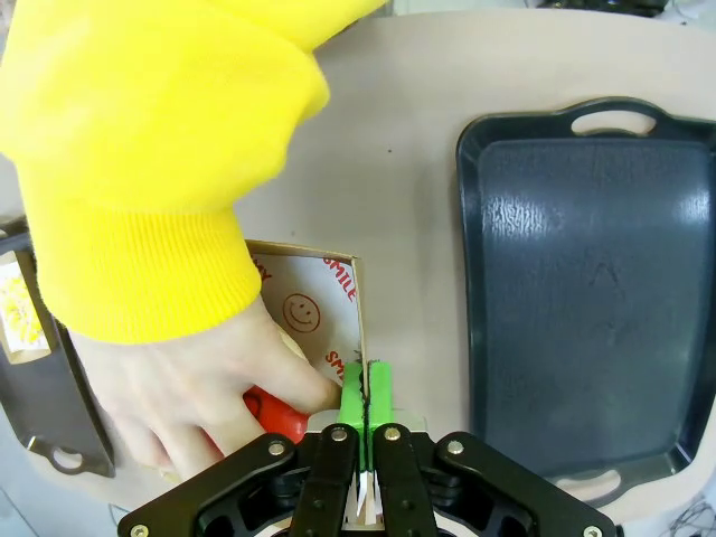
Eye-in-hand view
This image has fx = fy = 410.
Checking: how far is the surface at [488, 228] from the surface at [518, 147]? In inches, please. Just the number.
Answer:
2.9
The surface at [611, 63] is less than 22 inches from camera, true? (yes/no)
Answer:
yes
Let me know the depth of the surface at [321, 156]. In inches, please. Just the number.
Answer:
13.2
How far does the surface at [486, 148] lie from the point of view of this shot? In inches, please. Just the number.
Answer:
12.1
